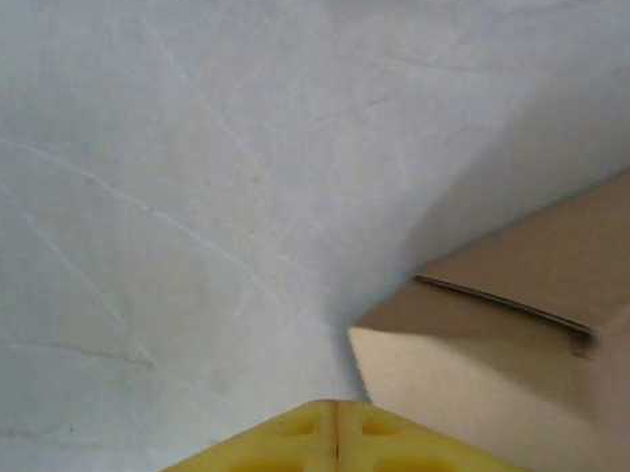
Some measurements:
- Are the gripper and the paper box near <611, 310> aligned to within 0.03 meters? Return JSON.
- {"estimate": false}
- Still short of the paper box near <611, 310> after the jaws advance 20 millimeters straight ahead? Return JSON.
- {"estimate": false}
